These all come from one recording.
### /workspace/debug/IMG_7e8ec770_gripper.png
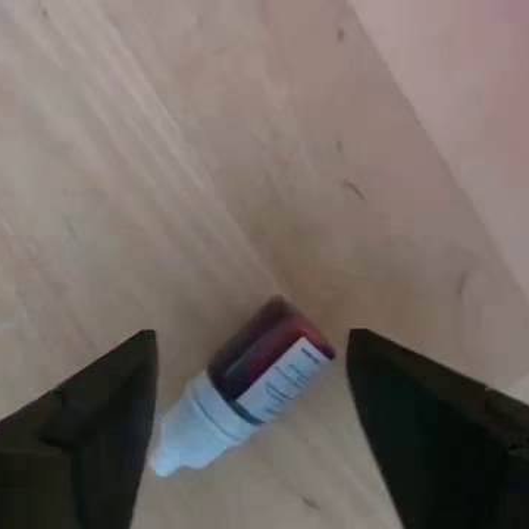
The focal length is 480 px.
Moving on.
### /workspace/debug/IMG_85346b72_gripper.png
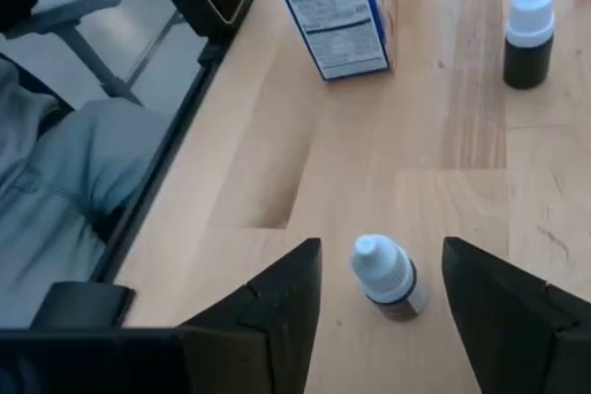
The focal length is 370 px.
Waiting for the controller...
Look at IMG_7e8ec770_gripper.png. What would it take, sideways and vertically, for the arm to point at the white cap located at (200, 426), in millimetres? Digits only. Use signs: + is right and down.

[-12, 12]

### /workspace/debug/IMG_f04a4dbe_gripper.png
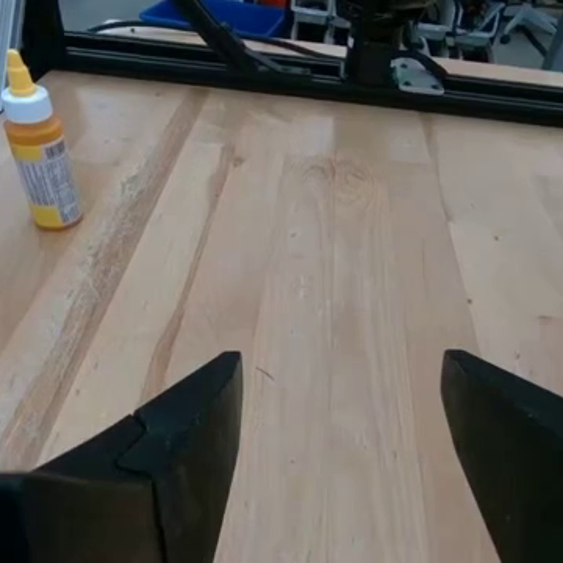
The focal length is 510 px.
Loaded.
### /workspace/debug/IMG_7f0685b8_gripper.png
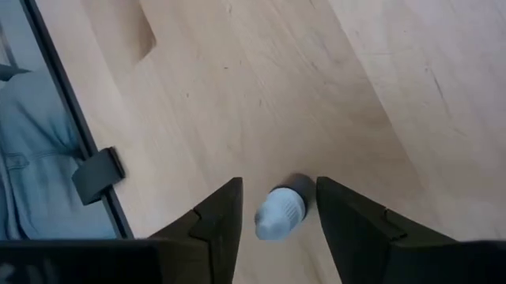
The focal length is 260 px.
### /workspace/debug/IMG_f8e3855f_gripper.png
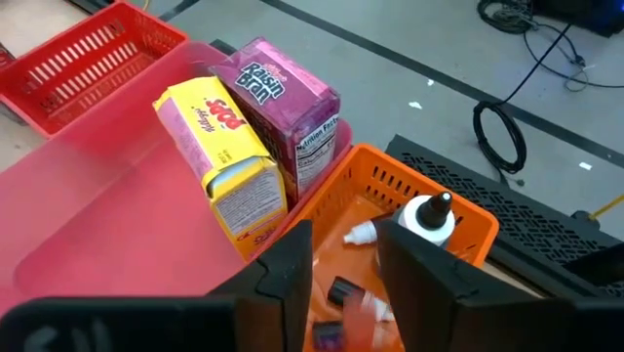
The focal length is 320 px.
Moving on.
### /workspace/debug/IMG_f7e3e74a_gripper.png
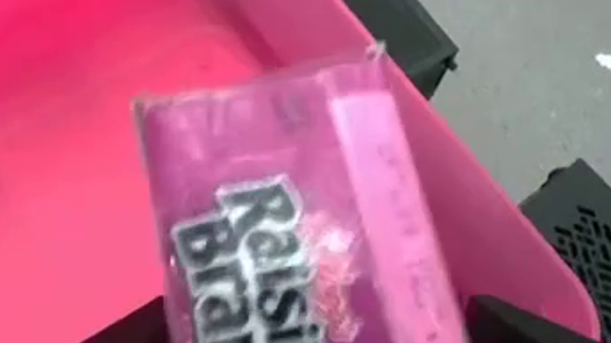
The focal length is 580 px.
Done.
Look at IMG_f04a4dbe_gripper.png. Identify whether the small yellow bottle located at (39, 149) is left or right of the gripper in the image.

left

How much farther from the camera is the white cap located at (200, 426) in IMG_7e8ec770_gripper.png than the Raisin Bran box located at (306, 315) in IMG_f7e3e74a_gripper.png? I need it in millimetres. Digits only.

25

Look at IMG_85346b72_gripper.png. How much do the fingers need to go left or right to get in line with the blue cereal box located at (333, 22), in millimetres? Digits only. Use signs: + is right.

-17

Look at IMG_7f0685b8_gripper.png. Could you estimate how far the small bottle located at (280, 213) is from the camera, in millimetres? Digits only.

93

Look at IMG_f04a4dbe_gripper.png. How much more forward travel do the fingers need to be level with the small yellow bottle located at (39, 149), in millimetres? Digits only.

237

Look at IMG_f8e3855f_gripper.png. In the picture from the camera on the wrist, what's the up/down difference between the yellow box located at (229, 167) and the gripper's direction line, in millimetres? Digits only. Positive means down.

-8

